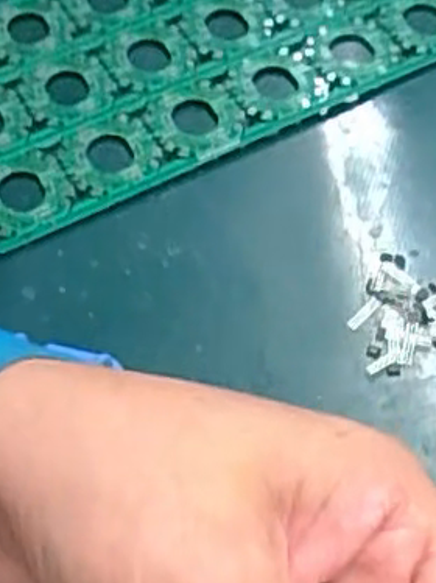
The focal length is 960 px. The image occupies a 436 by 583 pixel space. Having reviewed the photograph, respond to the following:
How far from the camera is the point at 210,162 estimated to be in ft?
1.166

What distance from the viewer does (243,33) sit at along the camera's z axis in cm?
39.4

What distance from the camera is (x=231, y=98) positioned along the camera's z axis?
37.3cm

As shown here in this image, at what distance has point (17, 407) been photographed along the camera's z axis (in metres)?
0.191

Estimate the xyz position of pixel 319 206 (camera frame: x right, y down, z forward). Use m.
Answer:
(0.036, -0.029, 0.336)

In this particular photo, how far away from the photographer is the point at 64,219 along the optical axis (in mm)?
342

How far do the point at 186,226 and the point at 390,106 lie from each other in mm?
94

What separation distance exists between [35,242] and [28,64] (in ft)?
0.298

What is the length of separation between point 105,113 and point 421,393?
164mm

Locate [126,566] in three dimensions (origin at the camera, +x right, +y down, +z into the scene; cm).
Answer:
(-1.6, 4.8, 16.4)

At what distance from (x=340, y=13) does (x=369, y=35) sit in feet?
0.058

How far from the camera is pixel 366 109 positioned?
0.365 metres

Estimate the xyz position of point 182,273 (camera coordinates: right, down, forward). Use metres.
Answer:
(-0.012, -0.006, 0.332)

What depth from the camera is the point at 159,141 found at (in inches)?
14.24

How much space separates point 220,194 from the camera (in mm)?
347

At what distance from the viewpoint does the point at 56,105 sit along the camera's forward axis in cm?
37.7

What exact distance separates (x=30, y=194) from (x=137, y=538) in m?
0.209
